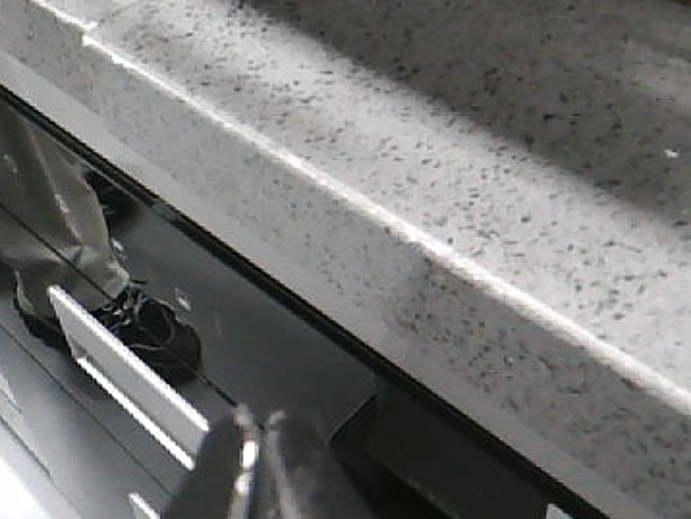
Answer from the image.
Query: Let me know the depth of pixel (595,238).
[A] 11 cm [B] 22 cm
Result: [B]
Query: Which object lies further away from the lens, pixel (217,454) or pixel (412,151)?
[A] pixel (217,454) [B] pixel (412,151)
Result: [B]
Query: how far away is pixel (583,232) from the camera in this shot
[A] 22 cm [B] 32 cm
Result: [A]
